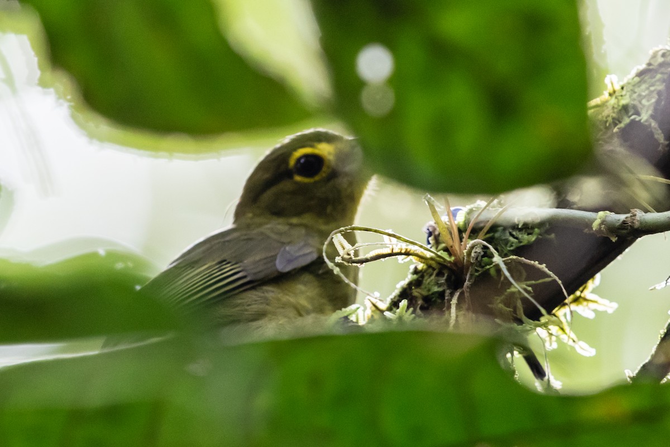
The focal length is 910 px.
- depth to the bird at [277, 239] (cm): 20.4
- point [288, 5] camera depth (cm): 9.3
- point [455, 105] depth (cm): 9.1
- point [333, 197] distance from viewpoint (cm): 20.9
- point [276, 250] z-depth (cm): 19.9
